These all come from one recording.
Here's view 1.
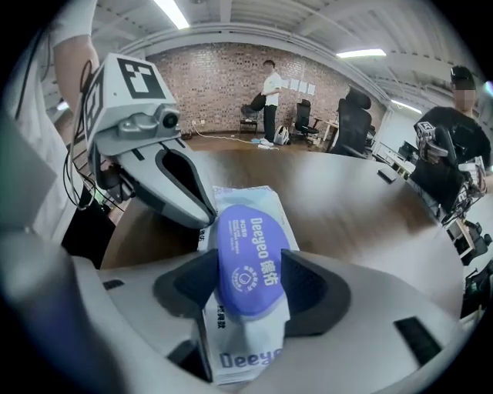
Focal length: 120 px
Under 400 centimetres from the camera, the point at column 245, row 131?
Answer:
Yes.
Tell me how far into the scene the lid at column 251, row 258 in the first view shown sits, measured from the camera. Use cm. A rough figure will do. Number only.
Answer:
12
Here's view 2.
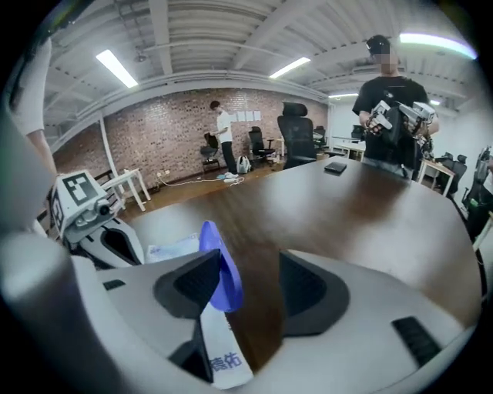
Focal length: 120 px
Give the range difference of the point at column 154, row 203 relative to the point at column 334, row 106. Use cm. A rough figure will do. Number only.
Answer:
-169
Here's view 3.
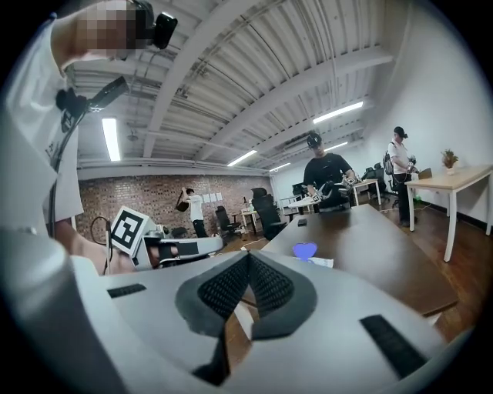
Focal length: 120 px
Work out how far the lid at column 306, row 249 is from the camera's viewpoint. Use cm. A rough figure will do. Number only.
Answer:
47
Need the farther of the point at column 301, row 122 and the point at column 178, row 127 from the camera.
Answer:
point at column 301, row 122
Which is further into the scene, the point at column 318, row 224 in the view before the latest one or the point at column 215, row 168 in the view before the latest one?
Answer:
point at column 215, row 168 in the view before the latest one
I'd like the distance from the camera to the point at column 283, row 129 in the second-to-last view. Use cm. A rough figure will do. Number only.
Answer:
104
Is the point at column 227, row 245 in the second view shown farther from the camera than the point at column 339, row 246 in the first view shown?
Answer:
Yes.
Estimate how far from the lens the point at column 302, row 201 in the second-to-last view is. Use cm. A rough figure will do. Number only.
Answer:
30
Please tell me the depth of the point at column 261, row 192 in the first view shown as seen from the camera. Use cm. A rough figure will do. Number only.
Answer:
18
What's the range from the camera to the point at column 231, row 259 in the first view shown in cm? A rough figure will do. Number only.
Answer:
11
